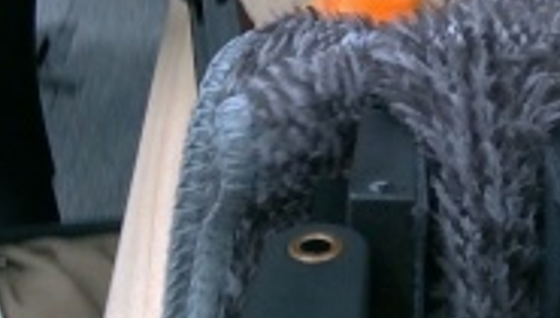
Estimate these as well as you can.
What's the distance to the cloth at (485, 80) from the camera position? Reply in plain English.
Looks like 8.0cm.

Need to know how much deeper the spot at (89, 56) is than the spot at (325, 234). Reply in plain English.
138.8cm.

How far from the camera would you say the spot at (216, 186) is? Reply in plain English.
9.1cm.

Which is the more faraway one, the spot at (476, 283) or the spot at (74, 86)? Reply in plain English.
The spot at (74, 86) is farther.

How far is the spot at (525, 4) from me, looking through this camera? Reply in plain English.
Roughly 8.2cm from the viewpoint.

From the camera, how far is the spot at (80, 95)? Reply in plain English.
That's 137.7cm.

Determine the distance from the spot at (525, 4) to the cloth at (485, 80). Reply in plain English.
Close to 1.3cm.

